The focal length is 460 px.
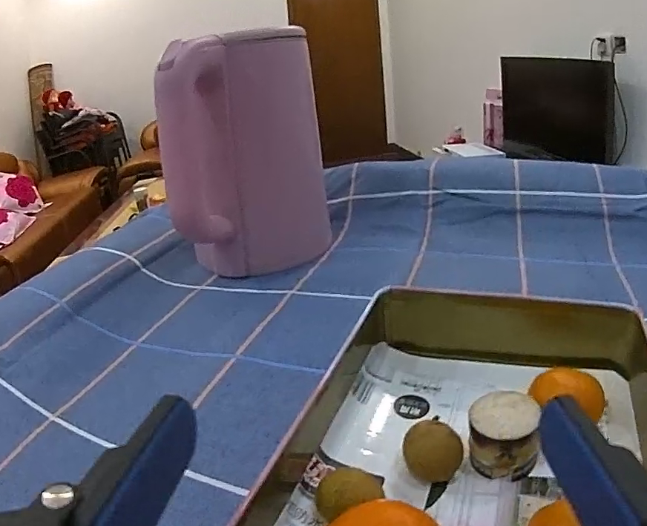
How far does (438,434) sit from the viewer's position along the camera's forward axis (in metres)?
0.181

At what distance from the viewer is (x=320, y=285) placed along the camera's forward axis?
1.205 ft

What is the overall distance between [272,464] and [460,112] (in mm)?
3125

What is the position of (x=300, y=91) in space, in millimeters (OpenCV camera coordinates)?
(-23, -152, 382)

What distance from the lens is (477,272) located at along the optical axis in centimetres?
35.8

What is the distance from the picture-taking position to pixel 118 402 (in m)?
0.249

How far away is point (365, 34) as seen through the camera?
4058mm

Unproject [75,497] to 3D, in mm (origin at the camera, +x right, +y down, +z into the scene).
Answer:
(-47, 42, 66)

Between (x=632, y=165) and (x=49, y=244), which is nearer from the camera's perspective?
(x=632, y=165)

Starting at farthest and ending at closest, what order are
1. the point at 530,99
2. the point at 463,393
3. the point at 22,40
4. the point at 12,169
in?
the point at 22,40, the point at 12,169, the point at 530,99, the point at 463,393

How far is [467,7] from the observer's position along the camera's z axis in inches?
96.86

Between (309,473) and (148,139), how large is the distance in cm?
394.4

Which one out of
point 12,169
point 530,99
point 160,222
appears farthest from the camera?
point 12,169

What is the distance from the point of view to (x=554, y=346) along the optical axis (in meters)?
0.232

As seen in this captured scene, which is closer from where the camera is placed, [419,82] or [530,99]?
[530,99]

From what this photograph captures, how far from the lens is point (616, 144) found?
1.477 metres

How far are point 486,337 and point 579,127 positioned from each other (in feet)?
5.472

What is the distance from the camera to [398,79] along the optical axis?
4.055 meters

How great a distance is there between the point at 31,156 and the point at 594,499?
4630 mm

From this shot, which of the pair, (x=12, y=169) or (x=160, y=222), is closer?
(x=160, y=222)

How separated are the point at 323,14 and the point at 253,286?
428.3 centimetres

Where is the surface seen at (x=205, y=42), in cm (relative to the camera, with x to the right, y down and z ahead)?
(-9.3, -16.7, 30.8)

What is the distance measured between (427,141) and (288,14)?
184.5 centimetres
